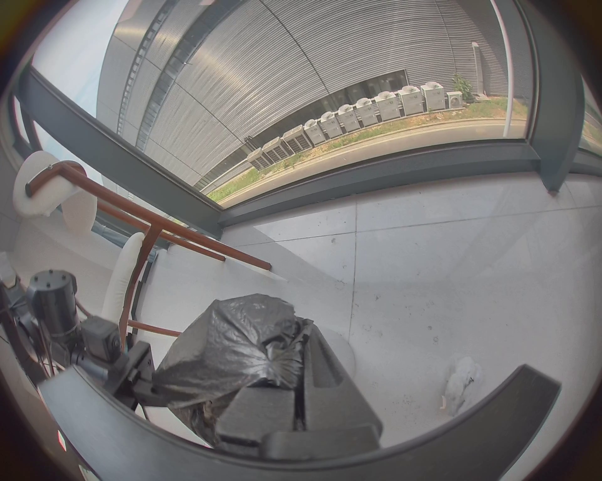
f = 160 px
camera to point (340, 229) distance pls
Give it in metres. 0.494 m
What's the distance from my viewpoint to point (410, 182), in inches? 16.2 in
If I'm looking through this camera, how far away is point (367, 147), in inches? 17.6 in
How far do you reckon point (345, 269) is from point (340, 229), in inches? 5.1 in
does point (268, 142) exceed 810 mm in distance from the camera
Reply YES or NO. NO
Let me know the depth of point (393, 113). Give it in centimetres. 34.6 cm
